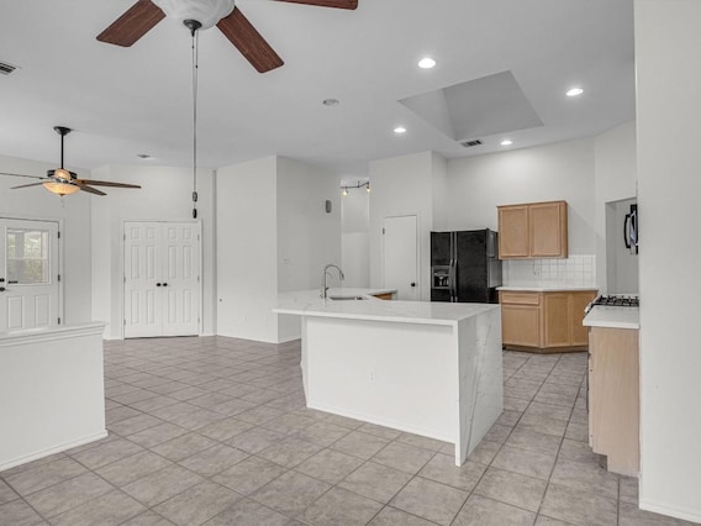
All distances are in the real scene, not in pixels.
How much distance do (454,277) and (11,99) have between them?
551 cm

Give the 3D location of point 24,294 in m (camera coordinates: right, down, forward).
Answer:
(-5.10, 0.49, 6.63)

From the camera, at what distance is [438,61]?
343cm

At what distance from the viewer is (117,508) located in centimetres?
223

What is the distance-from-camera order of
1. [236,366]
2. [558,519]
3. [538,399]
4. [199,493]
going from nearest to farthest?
1. [558,519]
2. [199,493]
3. [538,399]
4. [236,366]

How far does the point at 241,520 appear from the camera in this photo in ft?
6.82

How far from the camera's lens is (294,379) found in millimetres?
4544

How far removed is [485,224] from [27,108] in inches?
238

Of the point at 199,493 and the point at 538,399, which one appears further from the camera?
the point at 538,399

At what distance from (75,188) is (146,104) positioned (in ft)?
4.22

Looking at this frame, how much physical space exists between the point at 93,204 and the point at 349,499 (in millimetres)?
7227

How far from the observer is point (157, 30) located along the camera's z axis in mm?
3034

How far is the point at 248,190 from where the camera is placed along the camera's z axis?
705 centimetres

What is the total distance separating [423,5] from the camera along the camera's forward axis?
269cm

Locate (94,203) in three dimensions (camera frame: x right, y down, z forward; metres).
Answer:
(-4.48, -1.05, 7.37)

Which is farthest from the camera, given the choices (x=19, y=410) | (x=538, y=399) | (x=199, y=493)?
(x=538, y=399)

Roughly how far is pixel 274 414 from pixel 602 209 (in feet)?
16.4

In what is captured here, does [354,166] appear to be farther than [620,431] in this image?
Yes

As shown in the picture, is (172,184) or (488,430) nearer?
(488,430)

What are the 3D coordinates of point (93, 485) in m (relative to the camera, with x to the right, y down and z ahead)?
(-1.51, 1.31, 2.48)

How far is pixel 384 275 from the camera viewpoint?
22.1ft

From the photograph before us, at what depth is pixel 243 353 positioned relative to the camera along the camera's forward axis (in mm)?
5933

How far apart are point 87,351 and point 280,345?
139 inches
